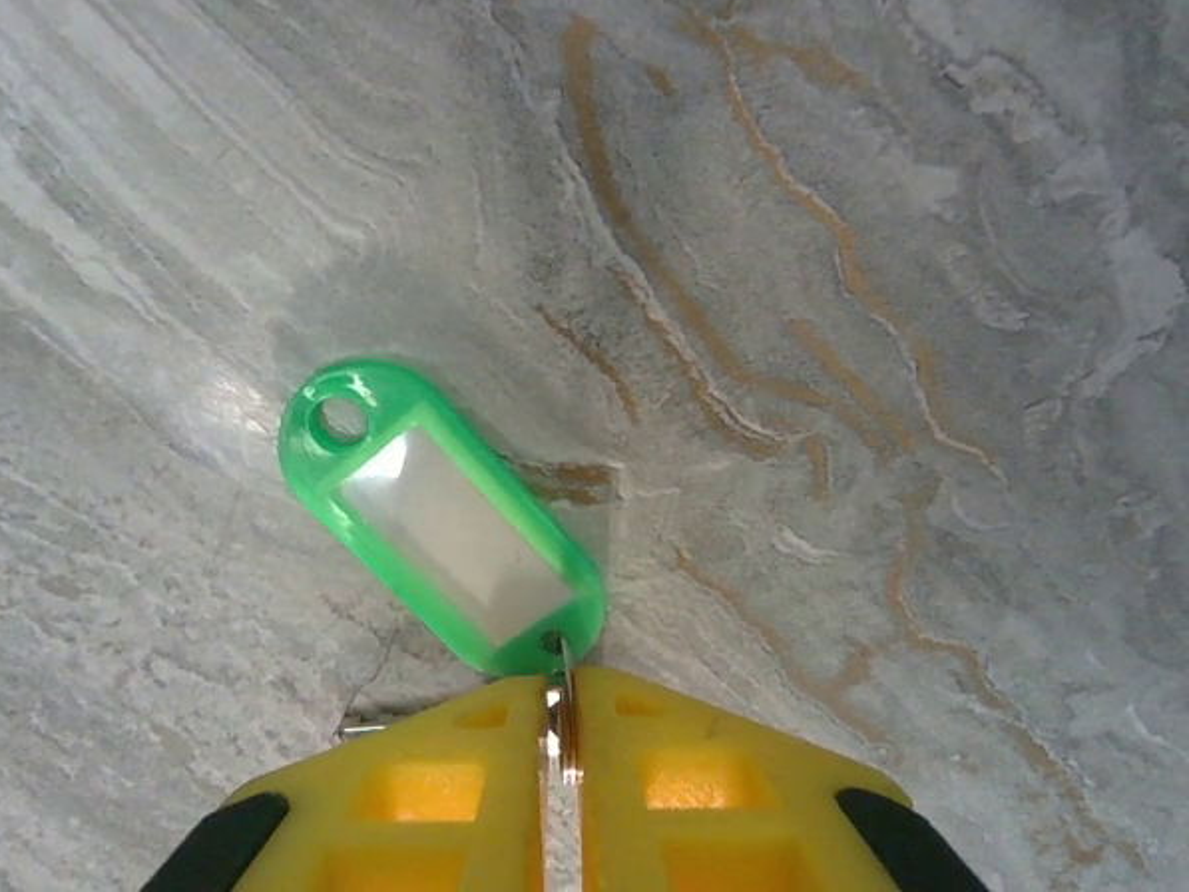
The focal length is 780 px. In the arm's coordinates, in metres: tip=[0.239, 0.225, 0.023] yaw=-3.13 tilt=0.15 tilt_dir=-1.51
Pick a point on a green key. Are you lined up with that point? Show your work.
Green key: at (443, 518)
Where the gripper would land: (562, 661)
Gap right in the picture ≈ -0.015 m
Gap up in the picture ≈ 0.020 m
Picture right, in the arm's axes = (cos(yaw), sin(yaw)) = (cos(-3.13), sin(-3.13)) = (-1.000, -0.012)
Picture up, in the arm's axes = (-sin(yaw), cos(yaw)) = (0.012, -1.000)
Move = gap right * picture right + gap up * picture up = -0.015 * (-1.000, -0.012) + 0.020 * (0.012, -1.000) = (0.015, -0.020) m
Target = tip + move = (0.239, 0.225) + (0.015, -0.020) = (0.254, 0.205) m
Length of the move = sqrt(0.015^2 + (-0.020)^2) = 0.025 m
Lined up (within 0.02 m)? 0.025 >= 0.02, so no
